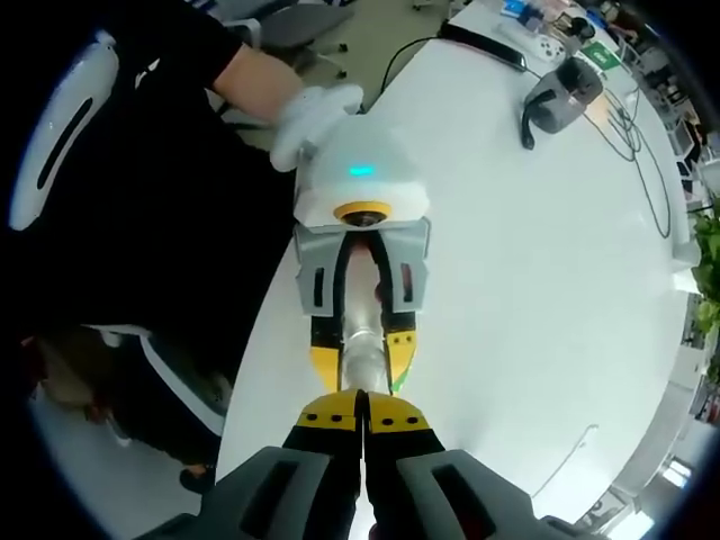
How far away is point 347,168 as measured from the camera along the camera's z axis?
0.299 ft

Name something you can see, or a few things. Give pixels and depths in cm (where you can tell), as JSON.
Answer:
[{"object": "table", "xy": [540, 281], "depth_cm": 23.3}, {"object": "bottle", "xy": [362, 331]}]

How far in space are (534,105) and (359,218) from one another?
0.317 m

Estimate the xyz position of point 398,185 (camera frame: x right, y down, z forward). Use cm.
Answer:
(1.2, -3.9, 9.4)

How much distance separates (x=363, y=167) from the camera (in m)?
0.091

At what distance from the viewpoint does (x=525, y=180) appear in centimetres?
23.2

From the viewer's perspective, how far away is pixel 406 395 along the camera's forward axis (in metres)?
0.232

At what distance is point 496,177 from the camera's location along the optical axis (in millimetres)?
232

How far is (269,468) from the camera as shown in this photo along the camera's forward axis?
45 mm

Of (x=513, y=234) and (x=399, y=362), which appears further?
(x=513, y=234)

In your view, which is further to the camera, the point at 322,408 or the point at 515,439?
the point at 515,439

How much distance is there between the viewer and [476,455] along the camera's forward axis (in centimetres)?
23.0

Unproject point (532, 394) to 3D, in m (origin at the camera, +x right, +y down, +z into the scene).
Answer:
(0.211, 0.152, 0.232)

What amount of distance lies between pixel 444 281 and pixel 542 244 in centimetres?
14.1

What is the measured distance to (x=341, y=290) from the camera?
16.5 cm

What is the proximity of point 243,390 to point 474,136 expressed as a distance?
407 mm

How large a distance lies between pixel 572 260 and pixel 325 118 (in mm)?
326

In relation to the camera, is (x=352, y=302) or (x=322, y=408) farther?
(x=352, y=302)
